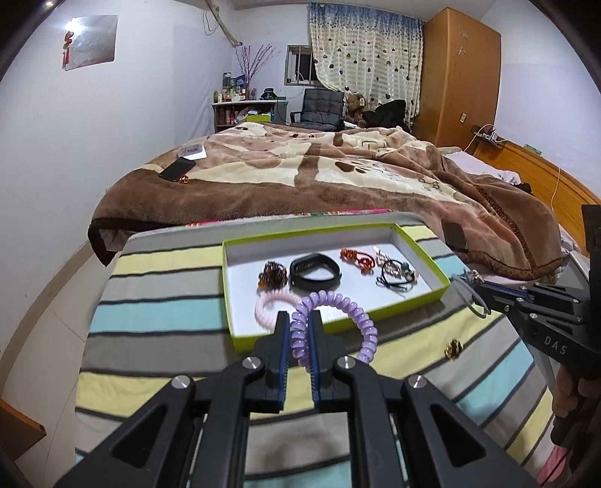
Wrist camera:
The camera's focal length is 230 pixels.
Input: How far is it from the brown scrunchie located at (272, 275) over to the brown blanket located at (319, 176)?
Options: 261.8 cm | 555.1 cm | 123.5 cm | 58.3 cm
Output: 58.3 cm
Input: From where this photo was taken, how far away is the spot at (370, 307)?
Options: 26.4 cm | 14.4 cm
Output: 26.4 cm
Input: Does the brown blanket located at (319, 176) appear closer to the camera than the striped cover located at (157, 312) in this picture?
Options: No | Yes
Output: No
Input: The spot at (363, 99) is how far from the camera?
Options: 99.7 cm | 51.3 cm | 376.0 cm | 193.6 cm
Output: 193.6 cm
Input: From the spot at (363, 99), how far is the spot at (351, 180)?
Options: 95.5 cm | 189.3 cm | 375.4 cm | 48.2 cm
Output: 189.3 cm
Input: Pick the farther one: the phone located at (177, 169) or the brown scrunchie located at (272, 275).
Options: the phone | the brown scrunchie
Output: the phone
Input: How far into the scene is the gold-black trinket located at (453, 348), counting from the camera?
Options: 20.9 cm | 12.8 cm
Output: 20.9 cm
